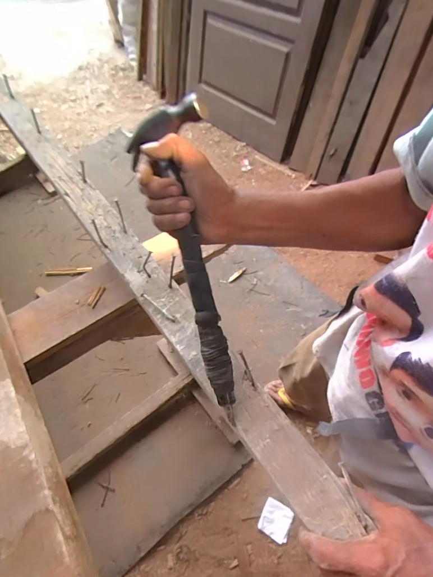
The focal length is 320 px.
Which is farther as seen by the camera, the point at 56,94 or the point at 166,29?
the point at 56,94

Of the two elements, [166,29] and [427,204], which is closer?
[427,204]

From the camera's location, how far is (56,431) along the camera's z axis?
3.569ft

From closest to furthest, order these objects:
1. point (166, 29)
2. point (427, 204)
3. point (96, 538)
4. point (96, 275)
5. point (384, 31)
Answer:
point (427, 204)
point (96, 275)
point (96, 538)
point (384, 31)
point (166, 29)

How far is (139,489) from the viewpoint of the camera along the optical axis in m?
1.040

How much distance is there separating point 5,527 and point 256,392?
330 mm

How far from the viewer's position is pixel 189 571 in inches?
37.07

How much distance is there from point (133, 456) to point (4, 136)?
2.137 metres

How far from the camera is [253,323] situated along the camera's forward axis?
1.362 meters

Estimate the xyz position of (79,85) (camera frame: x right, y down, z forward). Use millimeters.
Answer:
(-1019, -1517, 2373)

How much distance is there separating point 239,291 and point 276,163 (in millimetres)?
802

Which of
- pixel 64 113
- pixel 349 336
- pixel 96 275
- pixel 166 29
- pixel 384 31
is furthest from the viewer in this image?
pixel 64 113

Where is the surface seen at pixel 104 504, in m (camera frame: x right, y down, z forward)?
(-0.356, 0.689, 1.013)

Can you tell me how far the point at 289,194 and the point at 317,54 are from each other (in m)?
1.262

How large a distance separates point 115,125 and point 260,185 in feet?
3.746

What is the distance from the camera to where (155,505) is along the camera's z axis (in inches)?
39.69

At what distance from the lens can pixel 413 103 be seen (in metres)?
1.216

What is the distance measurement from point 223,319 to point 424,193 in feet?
3.563

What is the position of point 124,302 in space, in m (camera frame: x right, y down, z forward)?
(-0.166, 0.026, 0.576)

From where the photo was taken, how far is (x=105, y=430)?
1.080m

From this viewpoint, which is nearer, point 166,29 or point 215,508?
point 215,508

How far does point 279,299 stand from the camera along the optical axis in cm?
141.2

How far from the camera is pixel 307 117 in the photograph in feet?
4.915
